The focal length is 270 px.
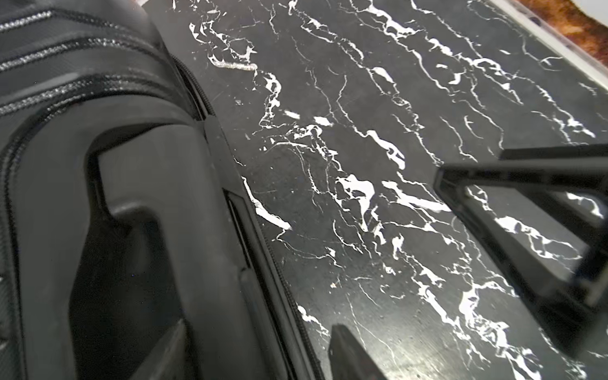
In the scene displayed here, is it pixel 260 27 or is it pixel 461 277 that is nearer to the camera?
pixel 461 277

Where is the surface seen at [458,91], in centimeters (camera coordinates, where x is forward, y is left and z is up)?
(31.5, -15.8, 9.7)

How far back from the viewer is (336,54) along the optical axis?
318 mm

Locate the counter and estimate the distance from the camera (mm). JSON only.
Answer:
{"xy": [407, 370], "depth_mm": 252}

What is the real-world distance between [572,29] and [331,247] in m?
0.34

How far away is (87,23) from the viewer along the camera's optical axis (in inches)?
4.10

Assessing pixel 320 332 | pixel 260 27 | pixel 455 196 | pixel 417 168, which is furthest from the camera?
pixel 260 27

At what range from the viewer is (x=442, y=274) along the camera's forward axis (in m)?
0.27

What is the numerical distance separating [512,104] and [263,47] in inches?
10.59

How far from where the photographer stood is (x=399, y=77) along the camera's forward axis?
1.034 feet

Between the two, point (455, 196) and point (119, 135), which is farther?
point (455, 196)

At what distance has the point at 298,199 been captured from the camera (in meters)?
0.28

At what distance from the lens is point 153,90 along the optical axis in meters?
0.11

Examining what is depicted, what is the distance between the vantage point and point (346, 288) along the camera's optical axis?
263 mm

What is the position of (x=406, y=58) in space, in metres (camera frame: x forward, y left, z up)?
(0.321, -0.109, 0.136)

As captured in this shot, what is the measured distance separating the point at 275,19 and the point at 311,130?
14.3cm

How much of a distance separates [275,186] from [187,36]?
8.25 inches

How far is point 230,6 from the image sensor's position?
32.6cm
